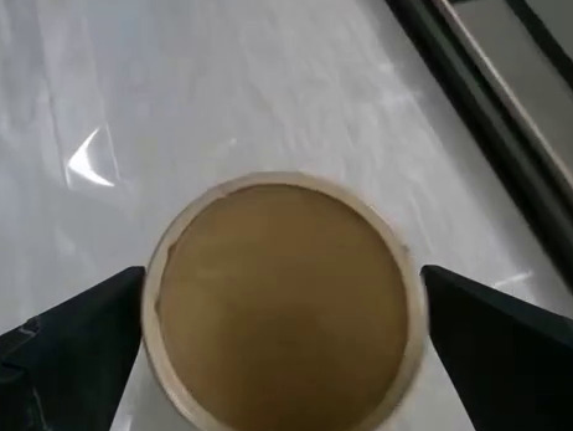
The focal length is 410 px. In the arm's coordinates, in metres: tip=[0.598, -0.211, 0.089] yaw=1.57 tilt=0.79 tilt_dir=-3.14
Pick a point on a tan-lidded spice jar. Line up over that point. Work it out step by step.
Tan-lidded spice jar: at (282, 302)
Where the gripper would land: (293, 290)
Error right in the image ≈ -0.004 m
Error up in the image ≈ -0.006 m
Image right, in the arm's axes = (cos(yaw), sin(yaw)) = (cos(1.57), sin(1.57)) = (0.001, 1.000)
Image up, in the arm's axes = (-sin(yaw), cos(yaw)) = (-1.000, 0.001)
Move = error right * image right + error up * image up = -0.004 * (0.001, 1.000) + (-0.006) * (-1.000, 0.001) = (0.006, -0.004) m
Goal = tip + move = (0.598, -0.211) + (0.006, -0.004) = (0.604, -0.215) m
Distance to move = sqrt(0.006^2 + (-0.004)^2) = 0.007 m
Lined up to begin with (within 0.02 m)? 0.007 < 0.02, so yes
